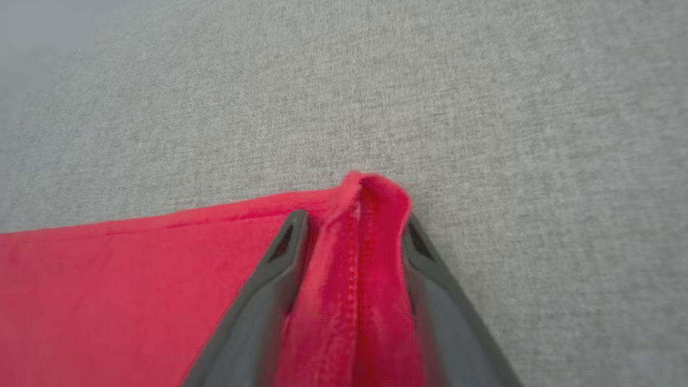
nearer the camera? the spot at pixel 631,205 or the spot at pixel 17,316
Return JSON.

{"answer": "spot at pixel 631,205"}

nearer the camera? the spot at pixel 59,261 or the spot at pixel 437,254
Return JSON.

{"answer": "spot at pixel 437,254"}

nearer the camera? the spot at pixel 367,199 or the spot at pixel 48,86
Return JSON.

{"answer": "spot at pixel 367,199"}

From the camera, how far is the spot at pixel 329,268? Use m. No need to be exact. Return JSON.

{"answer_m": 0.10}

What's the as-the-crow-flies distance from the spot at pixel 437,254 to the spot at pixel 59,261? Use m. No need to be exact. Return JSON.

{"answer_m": 0.16}

